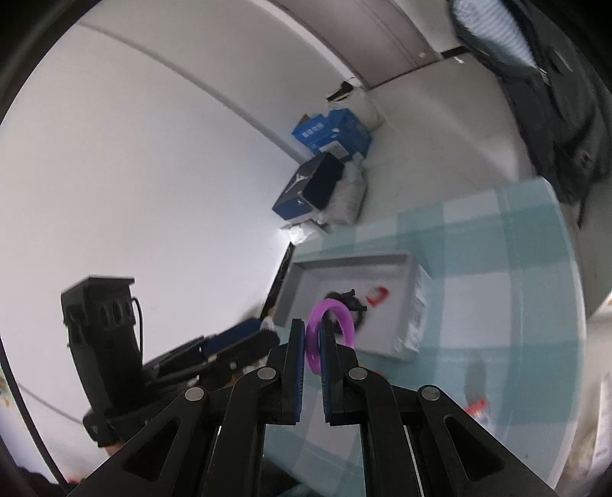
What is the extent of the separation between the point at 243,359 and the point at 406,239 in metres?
0.24

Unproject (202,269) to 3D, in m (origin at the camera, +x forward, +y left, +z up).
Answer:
(0.954, 0.477, -0.022)

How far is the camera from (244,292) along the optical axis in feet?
3.53

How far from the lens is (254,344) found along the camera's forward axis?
148 millimetres

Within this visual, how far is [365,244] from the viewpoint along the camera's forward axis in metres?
0.34

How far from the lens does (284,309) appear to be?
1.048 ft

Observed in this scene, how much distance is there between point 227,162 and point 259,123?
360mm

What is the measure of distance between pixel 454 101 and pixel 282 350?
1.52 m

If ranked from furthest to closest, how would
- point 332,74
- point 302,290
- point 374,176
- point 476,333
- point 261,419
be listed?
point 332,74, point 374,176, point 302,290, point 476,333, point 261,419

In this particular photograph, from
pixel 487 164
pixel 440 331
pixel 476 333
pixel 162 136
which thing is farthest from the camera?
pixel 162 136

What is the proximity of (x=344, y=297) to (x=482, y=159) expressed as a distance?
2.873 feet

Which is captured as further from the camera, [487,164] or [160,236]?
[160,236]

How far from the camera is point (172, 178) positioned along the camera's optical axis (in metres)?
0.85

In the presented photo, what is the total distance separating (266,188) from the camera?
116.5cm

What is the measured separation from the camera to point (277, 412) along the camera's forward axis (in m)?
0.06

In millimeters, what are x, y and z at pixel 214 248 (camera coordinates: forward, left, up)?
(989, 438, 72)

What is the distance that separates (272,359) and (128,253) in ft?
3.19

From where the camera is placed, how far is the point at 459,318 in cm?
19.5

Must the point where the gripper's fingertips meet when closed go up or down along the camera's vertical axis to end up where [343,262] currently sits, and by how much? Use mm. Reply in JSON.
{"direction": "up", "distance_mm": 40}

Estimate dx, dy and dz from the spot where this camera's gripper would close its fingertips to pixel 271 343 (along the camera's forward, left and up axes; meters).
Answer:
(0.026, 0.029, -0.018)

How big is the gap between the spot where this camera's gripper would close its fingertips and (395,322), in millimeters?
149

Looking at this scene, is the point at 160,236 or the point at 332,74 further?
the point at 332,74

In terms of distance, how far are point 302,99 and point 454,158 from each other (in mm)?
1126

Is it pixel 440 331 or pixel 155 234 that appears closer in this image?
pixel 440 331

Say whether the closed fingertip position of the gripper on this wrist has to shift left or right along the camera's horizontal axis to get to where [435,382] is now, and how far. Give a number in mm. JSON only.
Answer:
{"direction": "right", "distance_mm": 116}

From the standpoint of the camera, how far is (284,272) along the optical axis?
3.887 ft

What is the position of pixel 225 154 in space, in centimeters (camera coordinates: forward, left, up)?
(101.4, 42.8, 54.2)
